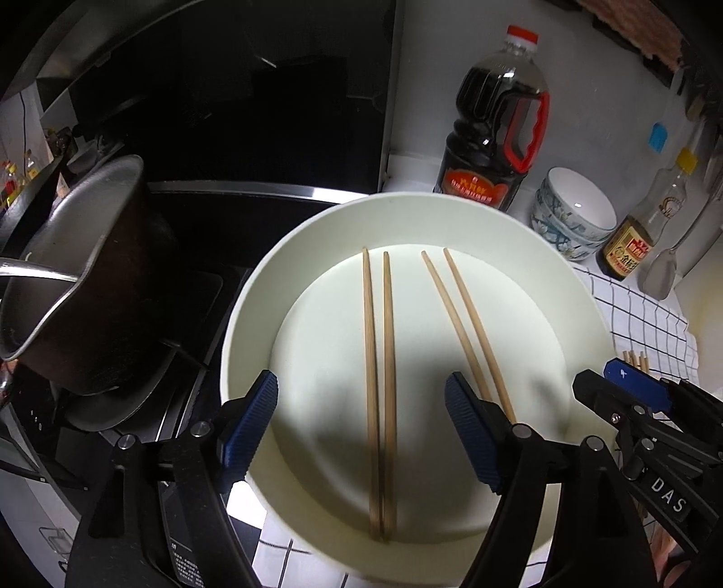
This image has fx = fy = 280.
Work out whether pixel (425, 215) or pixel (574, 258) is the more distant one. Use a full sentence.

Of pixel (425, 215) and pixel (574, 258), the camera is farther from pixel (574, 258).

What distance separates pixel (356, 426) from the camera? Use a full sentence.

From where the picture was taken, pixel (356, 426) is about 0.179 m away.

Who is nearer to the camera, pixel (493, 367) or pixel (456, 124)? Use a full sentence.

When pixel (493, 367) and pixel (456, 124) are compared by distance to the camera, the closer is pixel (493, 367).

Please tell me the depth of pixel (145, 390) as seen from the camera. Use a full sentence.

Pixel (145, 390) lies at roughly 0.156 m from the camera.

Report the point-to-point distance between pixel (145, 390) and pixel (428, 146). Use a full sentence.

From pixel (145, 390) to pixel (428, 146) it is 0.427 m.

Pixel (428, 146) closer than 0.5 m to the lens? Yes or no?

yes

